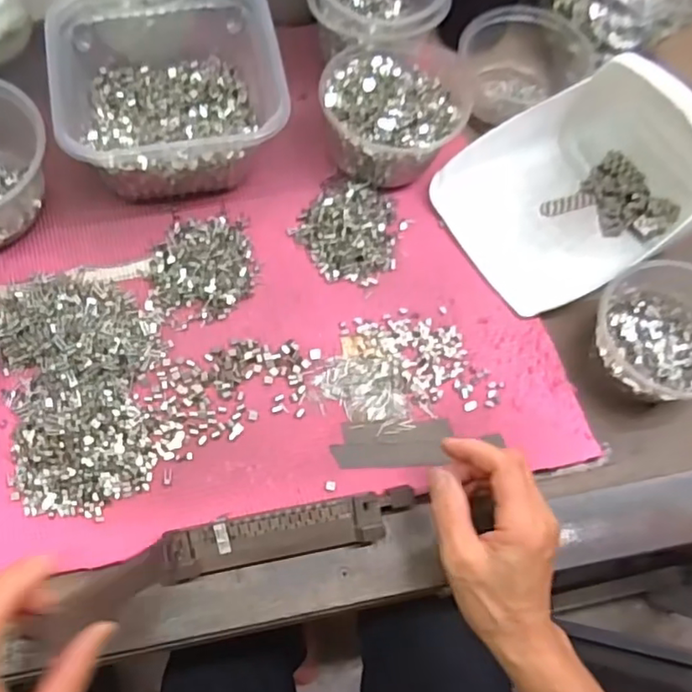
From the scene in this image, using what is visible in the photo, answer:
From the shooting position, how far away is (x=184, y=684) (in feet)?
1.702

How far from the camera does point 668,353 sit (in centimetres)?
50.6

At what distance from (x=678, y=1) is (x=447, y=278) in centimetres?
32.5

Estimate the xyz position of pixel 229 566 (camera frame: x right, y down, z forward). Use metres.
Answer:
(-0.078, 0.149, 0.381)

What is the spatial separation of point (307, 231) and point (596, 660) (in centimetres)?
55.7

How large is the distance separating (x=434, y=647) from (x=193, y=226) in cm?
42.8

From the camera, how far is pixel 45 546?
36.4 centimetres

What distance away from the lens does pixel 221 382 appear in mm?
446

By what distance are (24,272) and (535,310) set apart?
406 millimetres

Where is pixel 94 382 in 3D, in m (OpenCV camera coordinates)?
(-0.186, 0.027, 0.424)

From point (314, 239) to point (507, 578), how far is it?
0.977ft

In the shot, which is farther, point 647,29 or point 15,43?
point 647,29

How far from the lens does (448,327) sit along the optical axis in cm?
49.7

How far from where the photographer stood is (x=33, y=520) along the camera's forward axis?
37.1 centimetres

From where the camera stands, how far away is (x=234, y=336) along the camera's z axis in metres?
0.467

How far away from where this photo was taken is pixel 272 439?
434 mm

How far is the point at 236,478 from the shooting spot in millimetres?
415

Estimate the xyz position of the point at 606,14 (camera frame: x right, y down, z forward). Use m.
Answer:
(0.208, -0.267, 0.625)

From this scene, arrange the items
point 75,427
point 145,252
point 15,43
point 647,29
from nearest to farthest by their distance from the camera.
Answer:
point 75,427, point 145,252, point 15,43, point 647,29

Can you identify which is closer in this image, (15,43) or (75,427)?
(75,427)

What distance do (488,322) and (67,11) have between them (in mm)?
407

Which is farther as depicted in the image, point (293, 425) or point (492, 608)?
point (293, 425)

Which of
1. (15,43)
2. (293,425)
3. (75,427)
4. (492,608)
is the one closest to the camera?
(492,608)
